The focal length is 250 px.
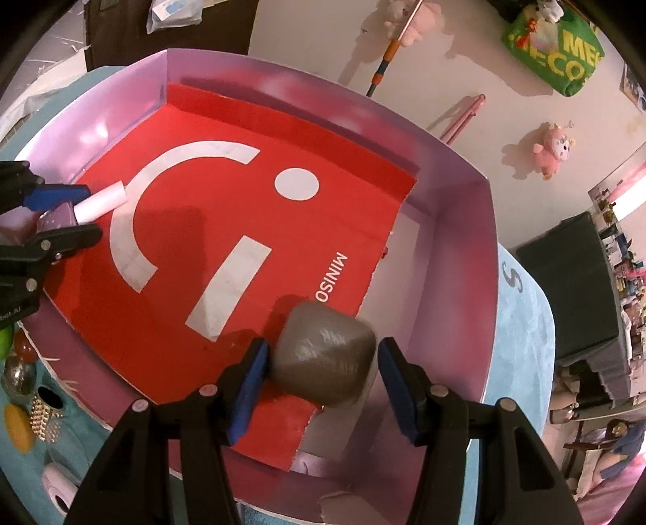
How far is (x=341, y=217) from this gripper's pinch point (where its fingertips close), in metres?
0.089

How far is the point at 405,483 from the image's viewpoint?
7.8 cm

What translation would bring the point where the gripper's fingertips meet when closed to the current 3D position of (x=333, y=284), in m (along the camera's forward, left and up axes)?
(0.019, -0.005, 0.034)

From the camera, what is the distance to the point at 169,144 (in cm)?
15.5

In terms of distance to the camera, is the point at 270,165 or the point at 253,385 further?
the point at 270,165

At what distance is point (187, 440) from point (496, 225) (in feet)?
0.568

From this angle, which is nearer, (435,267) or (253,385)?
(253,385)

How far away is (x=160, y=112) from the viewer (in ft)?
0.536

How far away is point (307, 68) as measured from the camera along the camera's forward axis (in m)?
0.829

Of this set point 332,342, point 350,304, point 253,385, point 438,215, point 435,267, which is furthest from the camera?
point 438,215

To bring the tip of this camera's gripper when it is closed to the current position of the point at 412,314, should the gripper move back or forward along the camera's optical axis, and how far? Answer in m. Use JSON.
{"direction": "forward", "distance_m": 0.030}

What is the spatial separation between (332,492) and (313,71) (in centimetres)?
130.8

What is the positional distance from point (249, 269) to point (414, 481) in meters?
0.139

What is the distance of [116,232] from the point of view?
0.121m

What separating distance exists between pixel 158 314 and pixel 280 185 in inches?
4.63

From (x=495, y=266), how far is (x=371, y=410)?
107 millimetres

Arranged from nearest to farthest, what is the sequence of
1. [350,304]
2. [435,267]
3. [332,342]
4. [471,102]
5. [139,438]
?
[139,438] → [332,342] → [350,304] → [435,267] → [471,102]

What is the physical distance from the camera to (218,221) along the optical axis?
14.5cm

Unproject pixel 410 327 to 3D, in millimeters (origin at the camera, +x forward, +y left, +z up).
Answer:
(156, -58, -31)

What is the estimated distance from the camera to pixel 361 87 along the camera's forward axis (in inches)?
32.93

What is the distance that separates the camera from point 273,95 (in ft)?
0.499

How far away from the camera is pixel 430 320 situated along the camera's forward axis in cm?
14.3

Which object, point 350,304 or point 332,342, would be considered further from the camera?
point 350,304

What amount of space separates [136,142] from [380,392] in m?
0.278

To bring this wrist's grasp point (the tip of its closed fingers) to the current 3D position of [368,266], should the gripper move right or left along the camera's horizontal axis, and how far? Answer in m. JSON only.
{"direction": "right", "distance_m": 0.028}

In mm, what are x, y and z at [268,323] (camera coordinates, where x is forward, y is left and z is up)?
(131, 30, -24)

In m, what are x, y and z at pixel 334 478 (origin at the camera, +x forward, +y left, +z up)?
(0.108, -0.006, -0.113)
